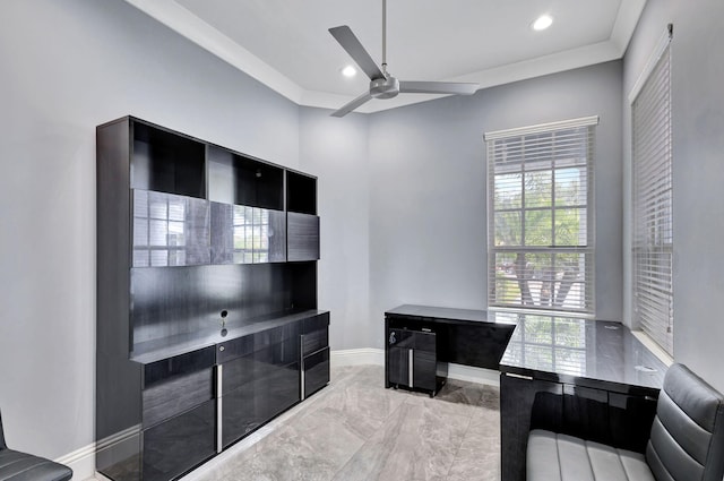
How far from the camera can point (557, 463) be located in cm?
153

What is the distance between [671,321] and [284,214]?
2.89m

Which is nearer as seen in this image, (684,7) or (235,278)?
(684,7)

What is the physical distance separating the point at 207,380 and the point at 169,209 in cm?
116

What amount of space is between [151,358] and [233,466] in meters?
0.90

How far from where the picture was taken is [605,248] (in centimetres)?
319

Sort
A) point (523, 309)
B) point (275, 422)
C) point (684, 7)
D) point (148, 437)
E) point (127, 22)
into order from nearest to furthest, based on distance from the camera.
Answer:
point (684, 7)
point (148, 437)
point (127, 22)
point (275, 422)
point (523, 309)

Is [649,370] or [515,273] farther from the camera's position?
[515,273]

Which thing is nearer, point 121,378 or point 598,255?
point 121,378

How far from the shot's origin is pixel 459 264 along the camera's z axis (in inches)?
151

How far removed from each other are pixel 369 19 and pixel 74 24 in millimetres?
2008

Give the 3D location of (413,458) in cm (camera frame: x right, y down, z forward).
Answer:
(35, 147, 240)

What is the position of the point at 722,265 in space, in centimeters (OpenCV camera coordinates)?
(134, 9, 133)

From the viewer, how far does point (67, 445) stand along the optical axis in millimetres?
2121

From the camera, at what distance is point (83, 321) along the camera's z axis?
2213 millimetres

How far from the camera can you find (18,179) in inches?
77.4

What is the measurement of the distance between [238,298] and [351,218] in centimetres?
169

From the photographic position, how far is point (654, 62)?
2.21 meters

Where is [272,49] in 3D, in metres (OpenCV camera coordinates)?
(-0.84, -1.79, 3.33)

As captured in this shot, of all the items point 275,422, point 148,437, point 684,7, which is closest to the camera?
point 684,7

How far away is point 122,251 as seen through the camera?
6.97 feet

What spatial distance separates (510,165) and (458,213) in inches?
27.5

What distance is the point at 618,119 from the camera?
3.16 metres
